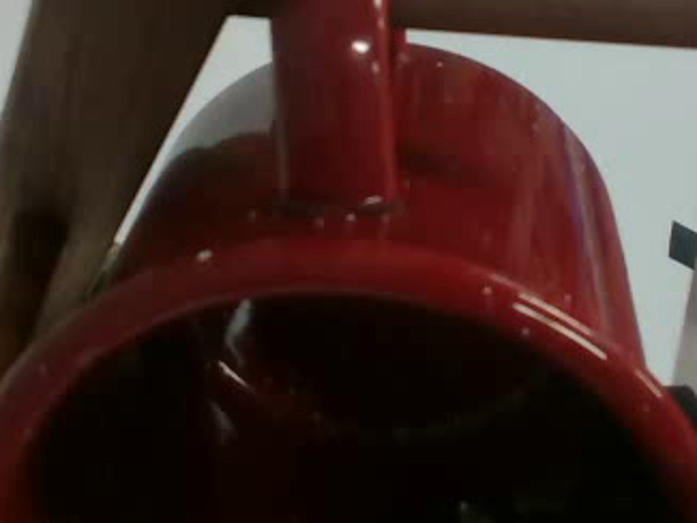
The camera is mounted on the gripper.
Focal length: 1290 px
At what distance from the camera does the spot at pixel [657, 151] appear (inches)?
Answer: approx. 22.0 in
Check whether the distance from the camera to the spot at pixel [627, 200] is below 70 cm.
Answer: yes
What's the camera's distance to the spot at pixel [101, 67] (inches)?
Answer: approx. 6.9 in
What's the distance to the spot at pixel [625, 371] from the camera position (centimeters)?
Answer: approx. 13.2 cm
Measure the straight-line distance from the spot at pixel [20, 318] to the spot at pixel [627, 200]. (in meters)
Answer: approx. 0.369 m
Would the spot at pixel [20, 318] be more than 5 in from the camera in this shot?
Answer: yes
